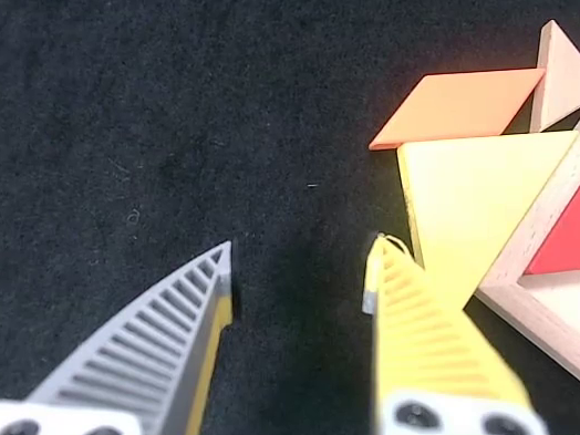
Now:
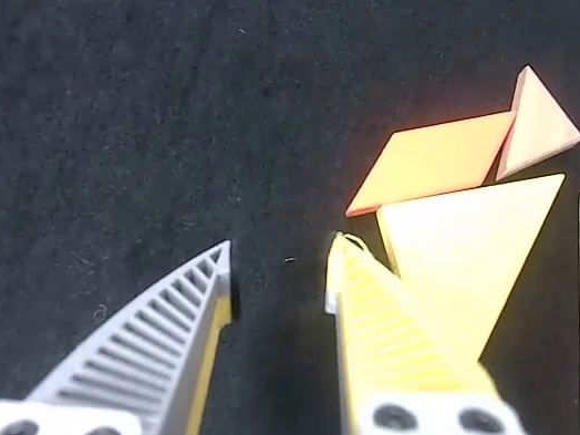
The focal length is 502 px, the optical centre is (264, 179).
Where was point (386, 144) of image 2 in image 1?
[416, 86]
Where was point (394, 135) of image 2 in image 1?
[424, 78]
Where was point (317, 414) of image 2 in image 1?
[325, 323]
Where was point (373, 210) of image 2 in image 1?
[395, 147]
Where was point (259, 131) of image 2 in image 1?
[293, 61]
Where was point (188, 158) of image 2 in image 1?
[222, 81]
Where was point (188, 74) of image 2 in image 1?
out of view
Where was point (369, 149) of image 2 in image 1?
[396, 89]
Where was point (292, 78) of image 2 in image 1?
[329, 11]
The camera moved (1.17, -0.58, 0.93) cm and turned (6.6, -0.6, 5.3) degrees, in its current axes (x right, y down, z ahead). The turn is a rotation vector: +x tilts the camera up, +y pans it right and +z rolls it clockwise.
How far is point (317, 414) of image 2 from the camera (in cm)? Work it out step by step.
Match in image 1: (325, 323)
Lens distortion: small
With the camera's turn undone = (325, 323) rotated by (-6.6, 0.6, -5.3) degrees = (349, 381)
Disparity in y = 381 - 414 = -33 px
Pixels from centre = 381 - 179 = 202 px
Depth = (focal length × move down - pixels from centre × move ahead) / disparity = (502 × (-0.58) - 202 × 0.93) / (-33) = (-291.16 - 187.86) / (-33) = -479.02 / (-33) = 14.5 cm
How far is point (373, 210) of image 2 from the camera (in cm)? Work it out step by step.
Match in image 1: (395, 147)
Lens distortion: small
With the camera's turn undone = (395, 147) rotated by (-6.6, 0.6, -5.3) degrees = (400, 193)
Disparity in x = 400 - 373 = 27 px
Pixels from centre = 400 - 264 = 136 px
Depth = (focal length × move right - pixels from centre × move ahead) / disparity = (502 × 1.17 - 136 × 0.93) / 27 = (587.34 - 126.48) / 27 = 460.86 / 27 = 17.1 cm
